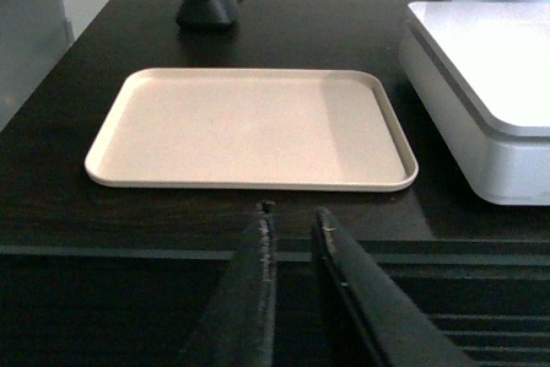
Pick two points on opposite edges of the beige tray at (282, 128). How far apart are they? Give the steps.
Actual span ≈ 30.1 cm
Endpoints: (103, 126), (402, 131)
Apparent span = √((402 − 103)² + (131 − 126)²) = 299 px
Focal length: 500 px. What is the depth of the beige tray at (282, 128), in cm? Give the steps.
Depth = focal length × actual span / apparent span = 500 × 30.1 / 299 = 50.3 cm
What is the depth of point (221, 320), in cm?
6.9
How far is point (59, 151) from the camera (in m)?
0.484
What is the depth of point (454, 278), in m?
0.391
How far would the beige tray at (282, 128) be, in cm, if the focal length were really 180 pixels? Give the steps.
Depth = focal length × actual span / apparent span = 180 × 30.1 / 299 = 18.1 cm
